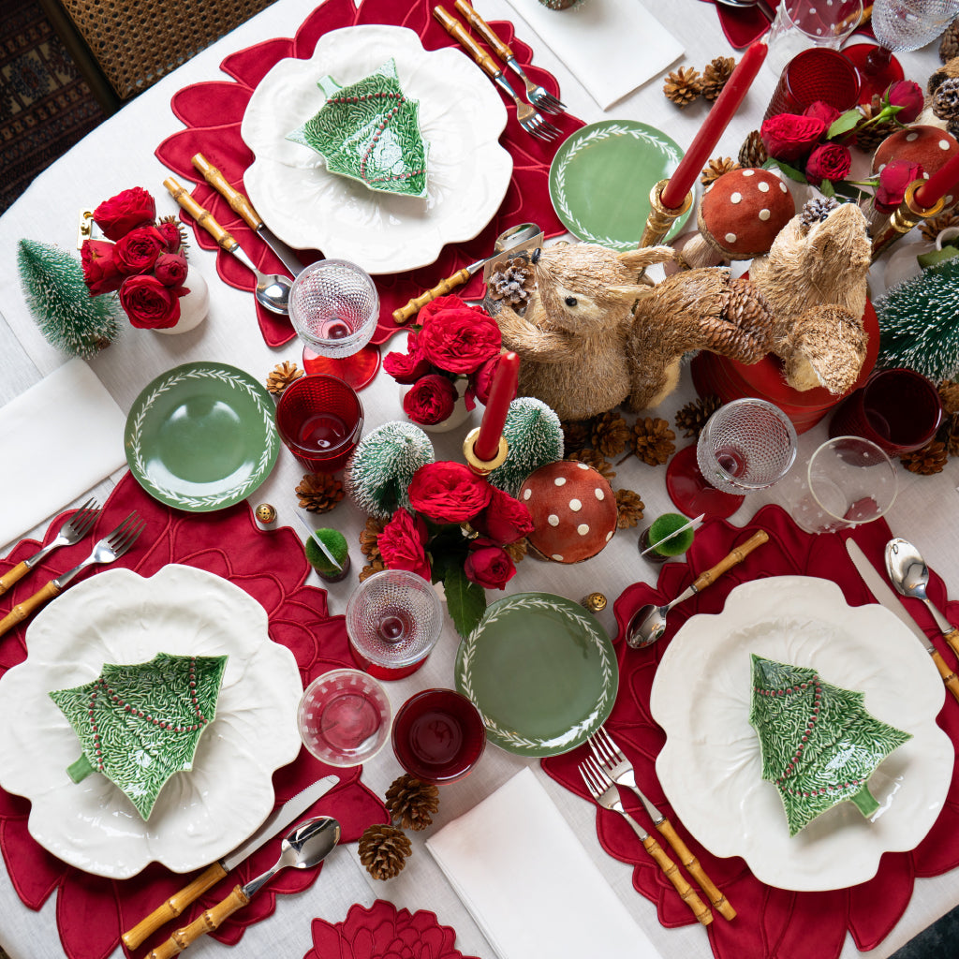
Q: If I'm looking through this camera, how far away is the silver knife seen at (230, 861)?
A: roughly 975mm
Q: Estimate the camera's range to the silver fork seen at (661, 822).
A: roughly 1007mm
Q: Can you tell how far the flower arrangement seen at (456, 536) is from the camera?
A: roughly 918mm
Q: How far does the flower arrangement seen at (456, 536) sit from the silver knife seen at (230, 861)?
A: roughly 360mm
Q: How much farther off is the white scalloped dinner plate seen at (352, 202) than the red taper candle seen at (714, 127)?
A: roughly 283mm
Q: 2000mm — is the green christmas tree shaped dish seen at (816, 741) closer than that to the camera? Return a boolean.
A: true
